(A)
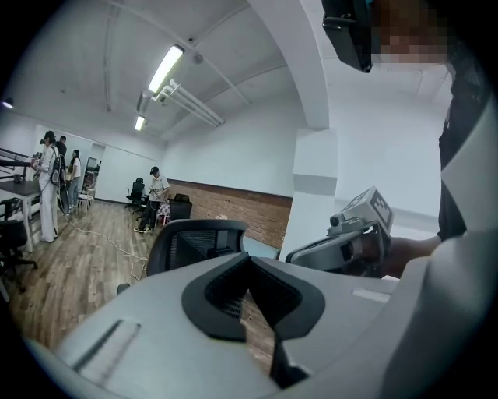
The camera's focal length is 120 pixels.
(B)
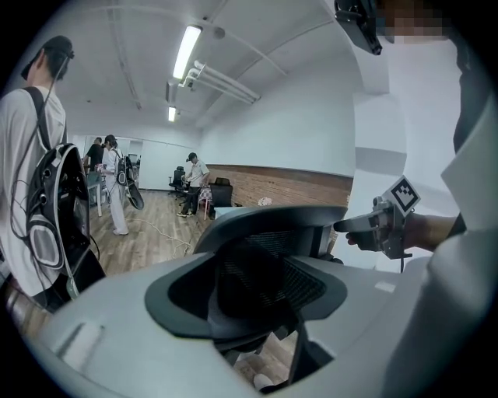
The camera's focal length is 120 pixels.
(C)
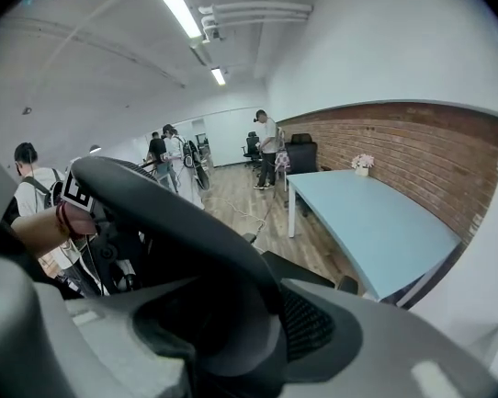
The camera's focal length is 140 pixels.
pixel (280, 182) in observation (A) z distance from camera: 147 cm
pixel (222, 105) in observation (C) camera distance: 501 cm
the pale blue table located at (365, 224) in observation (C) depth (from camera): 61 cm
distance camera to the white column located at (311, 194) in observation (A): 117 cm
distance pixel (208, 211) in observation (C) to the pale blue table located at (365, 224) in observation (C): 248 cm
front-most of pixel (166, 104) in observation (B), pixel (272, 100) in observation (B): pixel (272, 100) in observation (B)
